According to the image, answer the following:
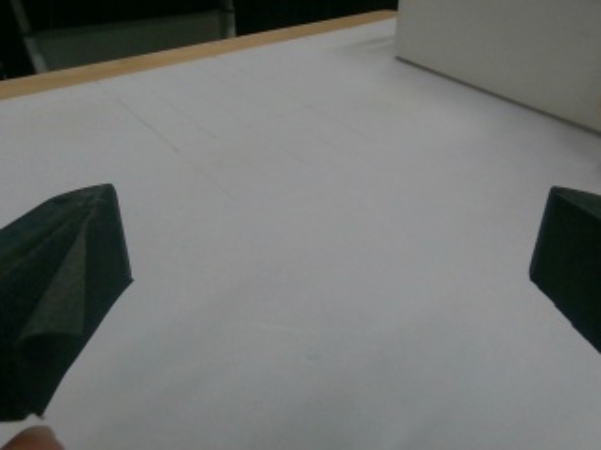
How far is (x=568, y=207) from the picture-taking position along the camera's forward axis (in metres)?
0.081

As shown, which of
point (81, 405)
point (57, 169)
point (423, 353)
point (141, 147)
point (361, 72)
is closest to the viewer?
point (81, 405)

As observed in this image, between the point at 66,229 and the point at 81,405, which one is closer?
the point at 66,229

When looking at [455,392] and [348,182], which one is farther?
[348,182]

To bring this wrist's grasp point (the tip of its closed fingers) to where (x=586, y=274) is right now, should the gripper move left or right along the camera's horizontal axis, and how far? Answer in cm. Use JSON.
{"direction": "right", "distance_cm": 4.9}

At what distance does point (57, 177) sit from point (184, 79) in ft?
0.554

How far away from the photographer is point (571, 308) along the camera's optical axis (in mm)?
82

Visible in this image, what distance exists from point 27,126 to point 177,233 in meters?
0.174

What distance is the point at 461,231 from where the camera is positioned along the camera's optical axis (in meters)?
0.229

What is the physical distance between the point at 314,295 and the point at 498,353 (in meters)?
0.083

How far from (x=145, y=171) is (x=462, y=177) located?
0.209 m

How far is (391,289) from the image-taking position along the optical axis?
0.195 meters

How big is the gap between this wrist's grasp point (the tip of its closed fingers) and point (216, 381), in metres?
0.090

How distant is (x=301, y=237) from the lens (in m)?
0.221

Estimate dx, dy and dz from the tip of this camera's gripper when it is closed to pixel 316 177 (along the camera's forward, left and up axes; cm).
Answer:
(15.8, -0.3, 2.7)

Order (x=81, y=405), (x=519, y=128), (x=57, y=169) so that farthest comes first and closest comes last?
1. (x=519, y=128)
2. (x=57, y=169)
3. (x=81, y=405)

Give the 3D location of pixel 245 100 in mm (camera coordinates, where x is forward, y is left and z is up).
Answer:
(350, 47, 107)

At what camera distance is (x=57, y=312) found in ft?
0.214

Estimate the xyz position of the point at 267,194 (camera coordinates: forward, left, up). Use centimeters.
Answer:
(24.9, 2.0, 1.9)

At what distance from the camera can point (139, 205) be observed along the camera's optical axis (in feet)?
0.778

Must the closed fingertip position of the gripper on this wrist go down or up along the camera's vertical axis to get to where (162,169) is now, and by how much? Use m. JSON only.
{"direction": "up", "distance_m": 0.031}

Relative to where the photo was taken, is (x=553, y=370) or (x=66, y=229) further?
(x=553, y=370)

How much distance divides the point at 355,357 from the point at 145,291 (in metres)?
0.099

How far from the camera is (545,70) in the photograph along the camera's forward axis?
0.330 m

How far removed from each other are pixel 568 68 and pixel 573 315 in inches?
12.47

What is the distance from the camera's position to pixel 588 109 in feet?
1.049

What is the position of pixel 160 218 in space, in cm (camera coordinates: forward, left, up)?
(22.8, 7.8, 0.4)
